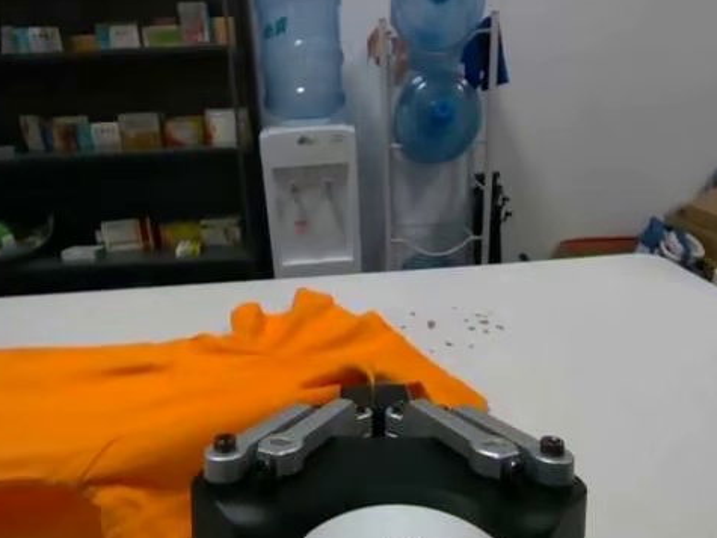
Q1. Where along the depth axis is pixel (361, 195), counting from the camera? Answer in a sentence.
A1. The depth is 1.97 m.

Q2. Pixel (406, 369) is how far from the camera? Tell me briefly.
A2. Roughly 0.43 m from the viewpoint.

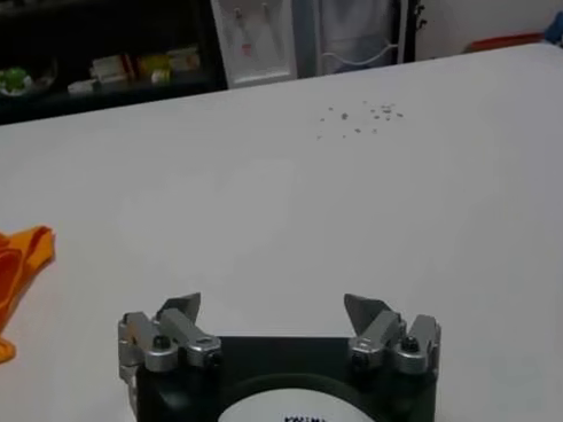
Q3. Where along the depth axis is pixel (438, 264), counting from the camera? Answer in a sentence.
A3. The depth is 0.30 m.

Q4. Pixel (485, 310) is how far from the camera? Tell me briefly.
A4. Roughly 0.27 m from the viewpoint.

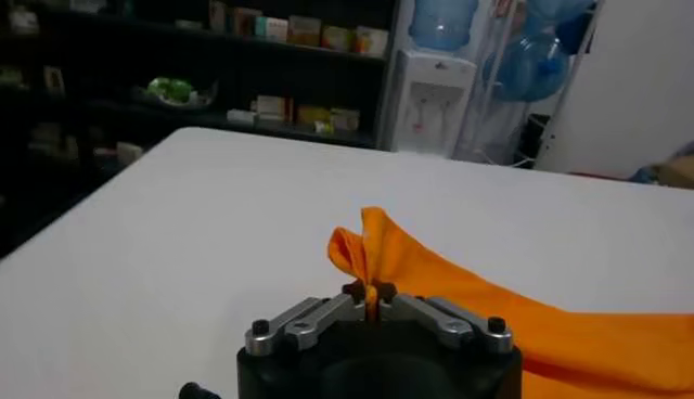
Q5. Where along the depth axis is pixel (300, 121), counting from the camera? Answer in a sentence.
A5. The depth is 1.83 m.

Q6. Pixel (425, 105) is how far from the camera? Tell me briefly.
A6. Roughly 1.57 m from the viewpoint.

